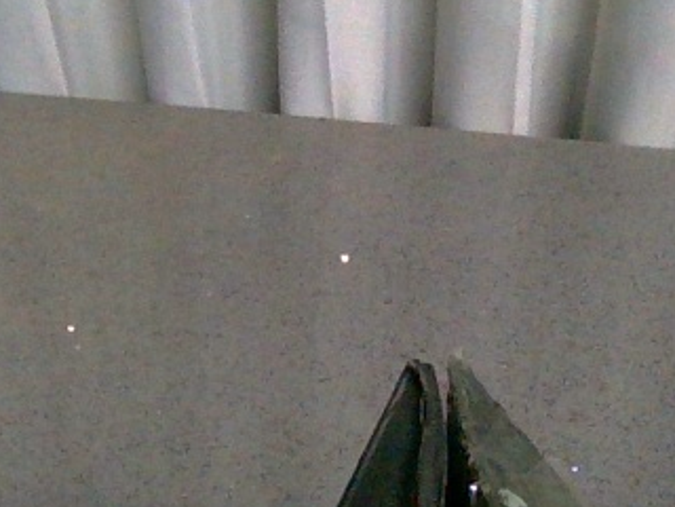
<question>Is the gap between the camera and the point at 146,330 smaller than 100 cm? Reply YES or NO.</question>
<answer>YES</answer>
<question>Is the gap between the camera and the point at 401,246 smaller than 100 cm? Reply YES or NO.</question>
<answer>YES</answer>
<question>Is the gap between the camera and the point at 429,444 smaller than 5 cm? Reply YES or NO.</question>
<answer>NO</answer>
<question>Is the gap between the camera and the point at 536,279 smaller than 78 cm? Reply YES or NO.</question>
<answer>YES</answer>
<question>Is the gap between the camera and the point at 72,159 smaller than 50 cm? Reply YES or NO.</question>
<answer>NO</answer>
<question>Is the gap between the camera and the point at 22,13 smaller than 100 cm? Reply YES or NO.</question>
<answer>YES</answer>
